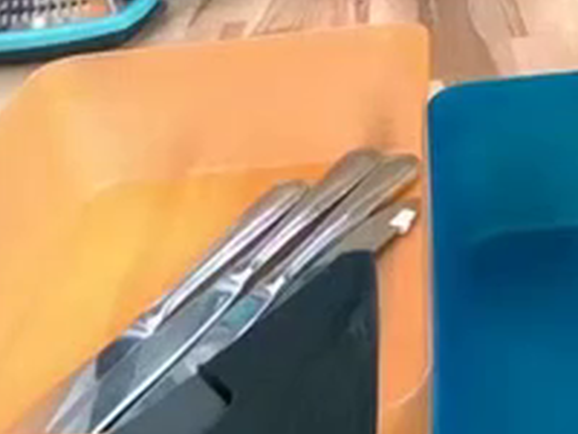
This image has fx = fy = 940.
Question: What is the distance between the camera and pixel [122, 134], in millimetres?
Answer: About 457 millimetres

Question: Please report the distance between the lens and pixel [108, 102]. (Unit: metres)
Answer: About 0.450 metres

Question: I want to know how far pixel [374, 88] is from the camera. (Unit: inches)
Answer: About 16.9 inches

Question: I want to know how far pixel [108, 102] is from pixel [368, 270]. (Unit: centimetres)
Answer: About 36.5 centimetres

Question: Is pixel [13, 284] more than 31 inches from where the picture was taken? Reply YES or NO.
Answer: NO

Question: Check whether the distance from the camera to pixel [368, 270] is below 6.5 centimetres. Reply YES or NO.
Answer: NO

